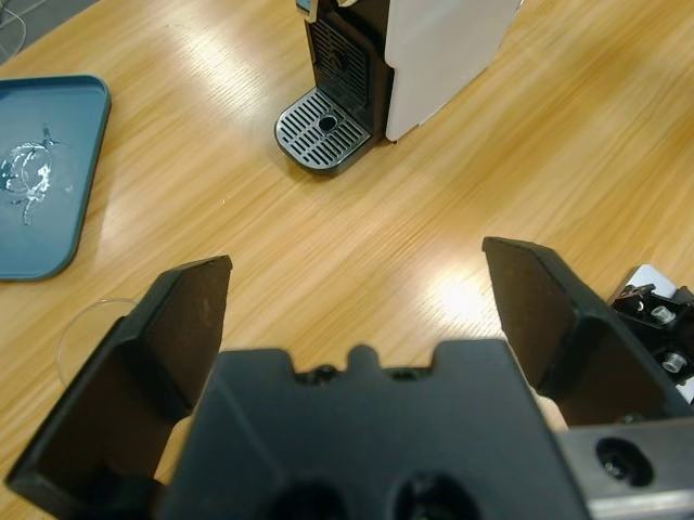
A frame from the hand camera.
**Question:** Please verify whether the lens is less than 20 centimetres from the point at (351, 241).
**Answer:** No

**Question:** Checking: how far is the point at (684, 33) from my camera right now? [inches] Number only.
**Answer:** 16.4

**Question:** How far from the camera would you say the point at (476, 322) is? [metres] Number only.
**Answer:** 0.311

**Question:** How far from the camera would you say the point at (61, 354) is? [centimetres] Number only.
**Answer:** 29.1

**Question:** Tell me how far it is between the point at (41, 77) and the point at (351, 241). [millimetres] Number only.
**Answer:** 405

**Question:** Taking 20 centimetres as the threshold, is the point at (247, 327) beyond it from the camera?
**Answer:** Yes

